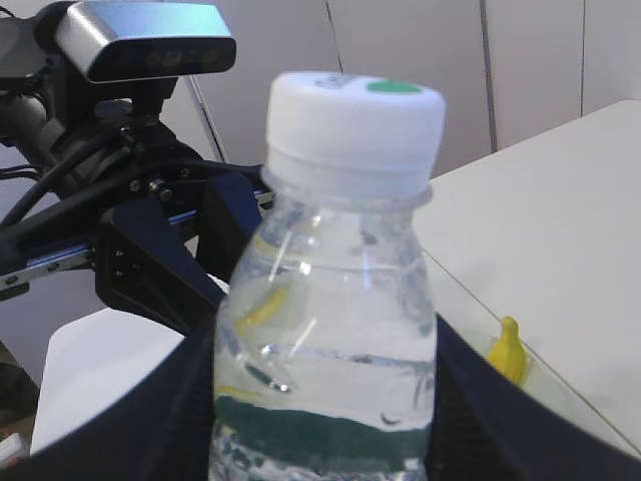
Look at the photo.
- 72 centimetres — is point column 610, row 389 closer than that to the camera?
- yep
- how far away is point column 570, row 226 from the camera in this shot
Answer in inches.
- Point column 570, row 226 sits about 29.8 inches away.
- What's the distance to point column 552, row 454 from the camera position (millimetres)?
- Roughly 64 millimetres from the viewpoint.
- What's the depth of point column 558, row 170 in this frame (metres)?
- 0.895 metres.
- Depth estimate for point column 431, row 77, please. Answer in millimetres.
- Roughly 1430 millimetres.
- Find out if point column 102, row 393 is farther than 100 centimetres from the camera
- nope
